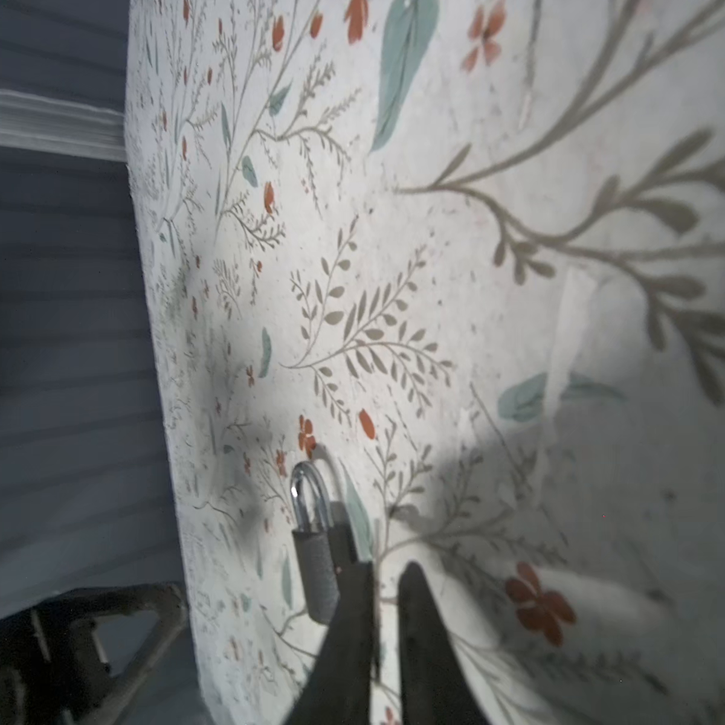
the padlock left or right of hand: left
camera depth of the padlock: 0.134 m
